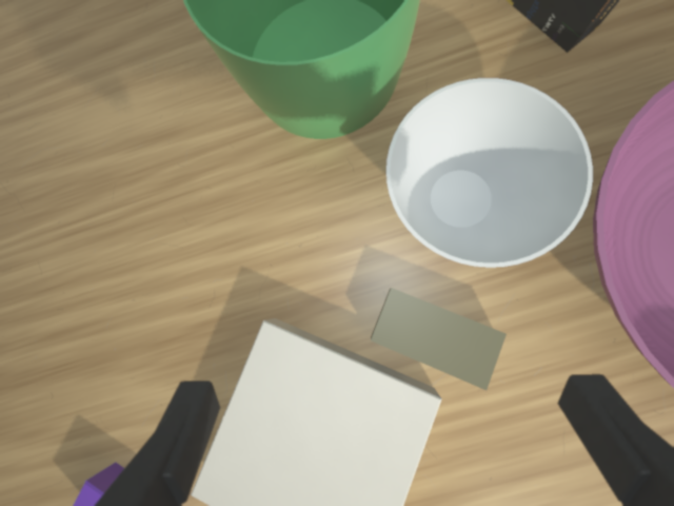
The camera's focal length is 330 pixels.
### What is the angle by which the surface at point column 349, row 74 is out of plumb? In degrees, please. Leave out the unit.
2

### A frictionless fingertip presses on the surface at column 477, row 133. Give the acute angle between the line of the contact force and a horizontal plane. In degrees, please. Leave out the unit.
31

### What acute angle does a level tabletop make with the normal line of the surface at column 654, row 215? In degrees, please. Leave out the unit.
84

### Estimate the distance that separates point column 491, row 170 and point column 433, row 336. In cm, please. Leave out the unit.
10.7

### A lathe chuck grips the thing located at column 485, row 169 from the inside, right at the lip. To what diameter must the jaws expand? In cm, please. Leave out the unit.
9.2

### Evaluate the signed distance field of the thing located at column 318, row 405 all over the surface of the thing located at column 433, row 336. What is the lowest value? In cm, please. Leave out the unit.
1.2

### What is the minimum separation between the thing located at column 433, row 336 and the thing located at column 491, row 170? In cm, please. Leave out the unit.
3.3

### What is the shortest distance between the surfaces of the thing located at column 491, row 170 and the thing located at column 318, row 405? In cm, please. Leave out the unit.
7.1

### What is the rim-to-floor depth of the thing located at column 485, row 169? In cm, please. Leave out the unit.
4.8

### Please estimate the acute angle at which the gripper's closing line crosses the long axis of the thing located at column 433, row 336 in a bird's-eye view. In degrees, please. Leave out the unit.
24

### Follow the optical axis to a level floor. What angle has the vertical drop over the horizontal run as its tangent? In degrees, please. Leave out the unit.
80

